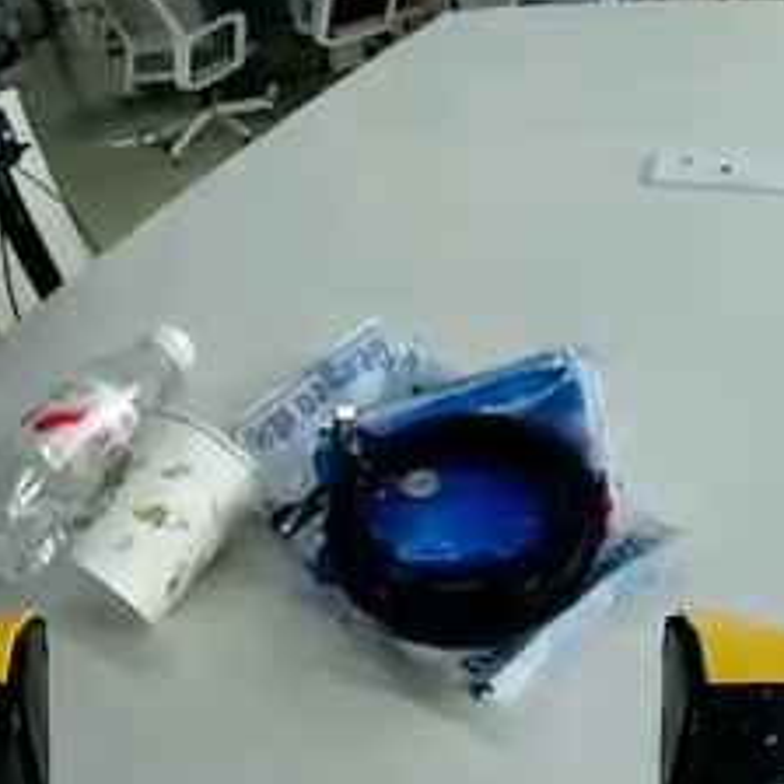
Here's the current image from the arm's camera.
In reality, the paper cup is 5.3 centimetres wide.
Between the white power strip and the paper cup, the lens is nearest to the paper cup.
